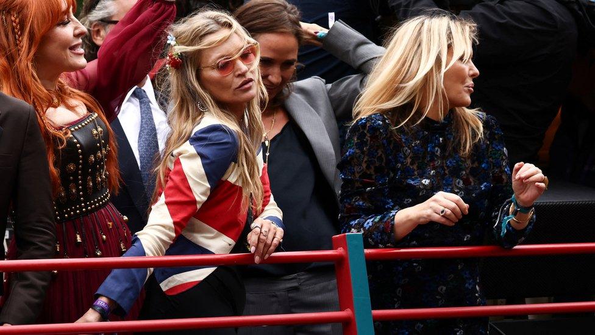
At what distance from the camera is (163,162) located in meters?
5.47

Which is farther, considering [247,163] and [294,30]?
[294,30]

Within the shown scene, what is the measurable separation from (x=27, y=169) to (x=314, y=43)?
3.43 meters

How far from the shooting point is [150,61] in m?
6.59

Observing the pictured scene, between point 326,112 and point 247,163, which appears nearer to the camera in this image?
point 247,163

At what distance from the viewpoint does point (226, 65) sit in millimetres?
5801

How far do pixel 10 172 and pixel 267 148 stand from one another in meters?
2.23

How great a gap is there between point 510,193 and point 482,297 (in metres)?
0.39

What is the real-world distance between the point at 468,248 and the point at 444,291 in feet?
0.94

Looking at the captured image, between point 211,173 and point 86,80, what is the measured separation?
1.46 m

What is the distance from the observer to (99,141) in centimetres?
564

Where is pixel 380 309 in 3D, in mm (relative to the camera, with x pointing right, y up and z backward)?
(282, -480, -5562)

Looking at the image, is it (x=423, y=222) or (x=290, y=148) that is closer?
(x=423, y=222)

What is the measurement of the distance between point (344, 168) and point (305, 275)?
1.18m

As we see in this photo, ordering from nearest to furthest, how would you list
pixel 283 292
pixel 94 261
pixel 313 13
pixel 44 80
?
1. pixel 94 261
2. pixel 44 80
3. pixel 283 292
4. pixel 313 13

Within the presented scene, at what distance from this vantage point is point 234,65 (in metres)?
5.80

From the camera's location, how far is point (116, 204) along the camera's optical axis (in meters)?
6.93

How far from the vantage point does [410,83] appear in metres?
5.70

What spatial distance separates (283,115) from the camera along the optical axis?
7254mm

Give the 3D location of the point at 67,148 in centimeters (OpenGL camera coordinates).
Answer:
(-75, 6, -535)

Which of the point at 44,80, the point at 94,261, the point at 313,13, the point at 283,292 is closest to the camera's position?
the point at 94,261

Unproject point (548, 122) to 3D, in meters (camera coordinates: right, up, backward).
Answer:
(1.30, 0.23, -8.47)

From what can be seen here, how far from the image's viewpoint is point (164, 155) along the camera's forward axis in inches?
218
